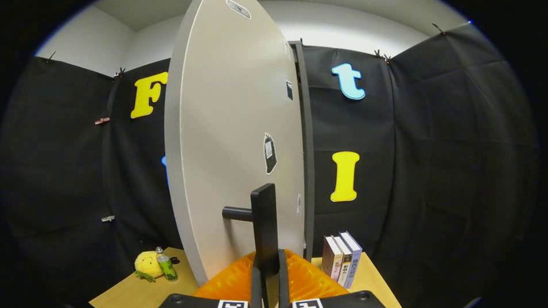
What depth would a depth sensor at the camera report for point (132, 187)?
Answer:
32.1 inches
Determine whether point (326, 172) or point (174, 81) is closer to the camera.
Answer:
point (174, 81)
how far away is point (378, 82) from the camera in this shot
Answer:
31.5 inches
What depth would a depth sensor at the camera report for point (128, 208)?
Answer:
32.3 inches
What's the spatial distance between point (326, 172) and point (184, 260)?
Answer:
33.4 inches
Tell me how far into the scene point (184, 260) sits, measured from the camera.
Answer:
27.9 inches
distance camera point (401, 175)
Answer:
30.1 inches
